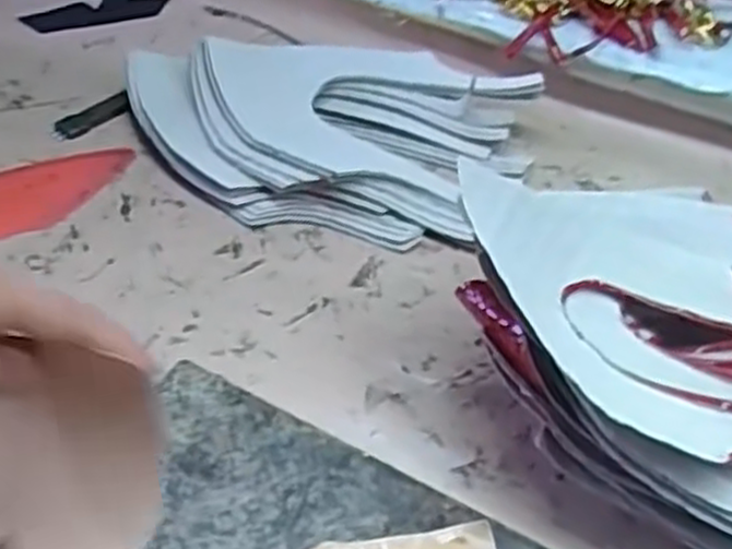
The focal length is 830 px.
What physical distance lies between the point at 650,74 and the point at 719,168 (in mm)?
96

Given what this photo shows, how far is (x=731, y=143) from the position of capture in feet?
2.296

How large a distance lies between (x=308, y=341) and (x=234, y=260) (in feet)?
0.329

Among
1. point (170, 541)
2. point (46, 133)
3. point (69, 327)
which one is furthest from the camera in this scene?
point (46, 133)

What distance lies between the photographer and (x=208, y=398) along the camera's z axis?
1.593 ft

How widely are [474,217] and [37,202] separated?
1.304ft

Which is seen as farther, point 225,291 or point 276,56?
point 276,56

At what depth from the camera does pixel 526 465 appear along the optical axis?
48.5 centimetres

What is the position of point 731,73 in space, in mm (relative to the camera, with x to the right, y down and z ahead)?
(304, -169, 713)

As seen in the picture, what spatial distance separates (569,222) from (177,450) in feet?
0.885

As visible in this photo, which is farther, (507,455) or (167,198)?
(167,198)

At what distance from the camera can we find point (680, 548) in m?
0.453

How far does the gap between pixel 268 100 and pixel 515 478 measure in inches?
15.86

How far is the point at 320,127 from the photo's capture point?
2.365 ft

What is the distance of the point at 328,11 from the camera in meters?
0.861

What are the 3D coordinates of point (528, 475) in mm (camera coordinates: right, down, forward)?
(91, 113, 482)

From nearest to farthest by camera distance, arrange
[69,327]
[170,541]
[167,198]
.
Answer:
[69,327] < [170,541] < [167,198]

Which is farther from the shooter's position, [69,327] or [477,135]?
[477,135]

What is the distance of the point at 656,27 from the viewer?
0.761m

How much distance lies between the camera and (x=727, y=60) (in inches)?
28.63

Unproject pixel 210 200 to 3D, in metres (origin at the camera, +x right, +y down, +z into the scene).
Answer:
(-0.126, -0.060, 0.660)

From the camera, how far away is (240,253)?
2.023ft

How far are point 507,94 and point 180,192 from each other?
0.282 metres
